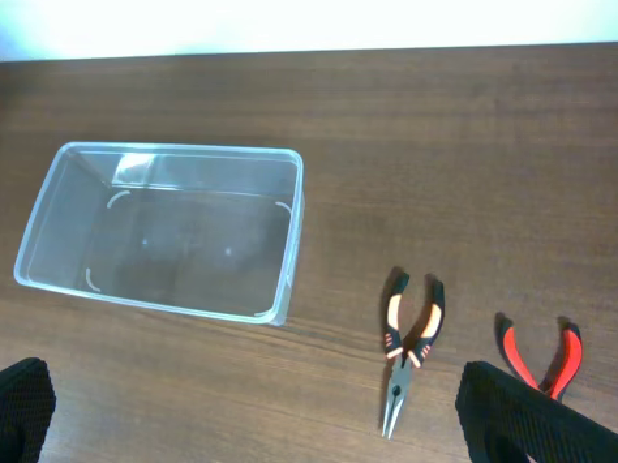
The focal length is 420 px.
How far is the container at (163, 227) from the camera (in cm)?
52.5
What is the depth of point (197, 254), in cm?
54.4
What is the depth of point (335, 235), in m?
0.51
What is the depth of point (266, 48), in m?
0.64
